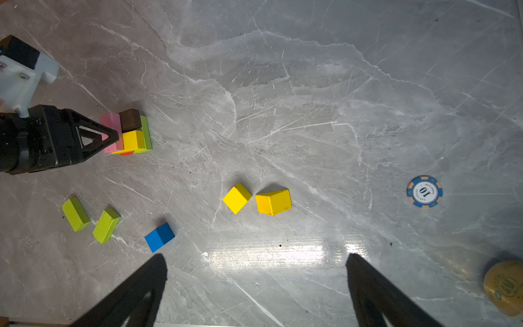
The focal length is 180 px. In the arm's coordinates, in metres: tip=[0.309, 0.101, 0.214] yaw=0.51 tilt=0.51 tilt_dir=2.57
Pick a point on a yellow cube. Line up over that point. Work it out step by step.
Yellow cube: at (237, 198)
Going straight down, the gripper lands at: (285, 190)
Offset right in the image ~ -0.071 m
Offset up in the image ~ -0.010 m
Image right, in the arm's axes = (cos(yaw), sin(yaw)) = (cos(0.51), sin(0.51)) = (0.873, 0.488)
Image up, in the arm's axes = (-sin(yaw), cos(yaw)) = (-0.488, 0.873)
Move = offset right * image right + offset up * image up = -0.071 * (0.873, 0.488) + (-0.010) * (-0.488, 0.873) = (-0.057, -0.043) m
New position = tip + move = (0.309, 0.101) + (-0.057, -0.043) = (0.252, 0.058) m
Distance to move = sqrt((-0.057)**2 + (-0.043)**2) = 0.071 m
Lined up before the move (within 0.02 m)? 0.071 >= 0.02, so no
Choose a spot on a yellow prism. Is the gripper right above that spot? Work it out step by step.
Yellow prism: at (274, 202)
Going straight down, the gripper lands at: (285, 190)
Offset right in the image ~ -0.016 m
Offset up in the image ~ -0.014 m
Image right, in the arm's axes = (cos(yaw), sin(yaw)) = (cos(0.51), sin(0.51)) = (0.873, 0.488)
Image up, in the arm's axes = (-sin(yaw), cos(yaw)) = (-0.488, 0.873)
Move = offset right * image right + offset up * image up = -0.016 * (0.873, 0.488) + (-0.014) * (-0.488, 0.873) = (-0.007, -0.020) m
New position = tip + move = (0.309, 0.101) + (-0.007, -0.020) = (0.302, 0.081) m
Distance to move = sqrt((-0.007)**2 + (-0.020)**2) = 0.021 m
Lined up (within 0.02 m)? 0.021 >= 0.02, so no
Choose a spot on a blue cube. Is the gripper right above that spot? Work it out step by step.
Blue cube: at (159, 237)
Going straight down, the gripper lands at: (285, 190)
Offset right in the image ~ -0.211 m
Offset up in the image ~ -0.080 m
Image right, in the arm's axes = (cos(yaw), sin(yaw)) = (cos(0.51), sin(0.51)) = (0.873, 0.488)
Image up, in the arm's axes = (-sin(yaw), cos(yaw)) = (-0.488, 0.873)
Move = offset right * image right + offset up * image up = -0.211 * (0.873, 0.488) + (-0.080) * (-0.488, 0.873) = (-0.145, -0.173) m
New position = tip + move = (0.309, 0.101) + (-0.145, -0.173) = (0.164, -0.072) m
Distance to move = sqrt((-0.145)**2 + (-0.173)**2) = 0.226 m
Lined up (within 0.02 m)? 0.226 >= 0.02, so no
